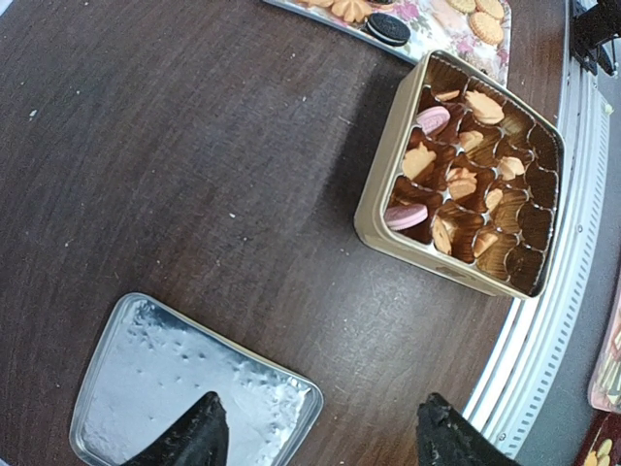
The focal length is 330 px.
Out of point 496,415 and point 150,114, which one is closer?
point 150,114

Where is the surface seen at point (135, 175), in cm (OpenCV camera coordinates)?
(-15.3, -5.6, 23.9)

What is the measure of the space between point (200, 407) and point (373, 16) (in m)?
0.34

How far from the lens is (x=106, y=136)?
23.5cm

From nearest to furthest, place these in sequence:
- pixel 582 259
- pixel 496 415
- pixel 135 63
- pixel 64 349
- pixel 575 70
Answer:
pixel 64 349 → pixel 135 63 → pixel 496 415 → pixel 582 259 → pixel 575 70

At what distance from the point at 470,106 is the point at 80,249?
0.36m

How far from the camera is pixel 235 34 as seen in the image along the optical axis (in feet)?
0.86

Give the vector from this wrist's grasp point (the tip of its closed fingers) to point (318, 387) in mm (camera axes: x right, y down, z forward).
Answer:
(-1, 71, 168)

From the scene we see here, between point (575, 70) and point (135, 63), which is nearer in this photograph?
point (135, 63)

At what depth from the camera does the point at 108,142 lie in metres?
0.23

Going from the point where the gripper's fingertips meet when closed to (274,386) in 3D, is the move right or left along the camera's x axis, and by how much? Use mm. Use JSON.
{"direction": "left", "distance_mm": 38}

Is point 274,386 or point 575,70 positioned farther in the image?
point 575,70

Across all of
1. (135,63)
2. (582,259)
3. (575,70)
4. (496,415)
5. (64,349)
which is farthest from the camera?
(575,70)

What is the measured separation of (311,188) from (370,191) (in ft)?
0.16

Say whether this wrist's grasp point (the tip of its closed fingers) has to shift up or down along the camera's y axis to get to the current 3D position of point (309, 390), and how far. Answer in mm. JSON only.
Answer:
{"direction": "down", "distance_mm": 71}

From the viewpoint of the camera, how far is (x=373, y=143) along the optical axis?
0.28 meters

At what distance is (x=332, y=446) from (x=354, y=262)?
17.1 centimetres

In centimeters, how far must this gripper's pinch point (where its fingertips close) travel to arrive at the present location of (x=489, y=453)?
5.3

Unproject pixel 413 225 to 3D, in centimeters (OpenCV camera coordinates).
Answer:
(7.4, -1.3, 24.6)

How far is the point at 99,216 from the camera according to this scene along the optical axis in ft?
0.76

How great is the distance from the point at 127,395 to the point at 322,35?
0.38 metres

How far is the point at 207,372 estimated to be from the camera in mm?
241

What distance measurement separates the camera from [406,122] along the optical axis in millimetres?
229

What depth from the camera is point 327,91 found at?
0.904ft

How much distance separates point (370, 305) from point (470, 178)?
5.47 inches

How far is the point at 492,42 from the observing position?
1.012 ft

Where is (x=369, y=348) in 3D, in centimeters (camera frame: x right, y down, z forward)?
(4.4, 9.1, 27.1)
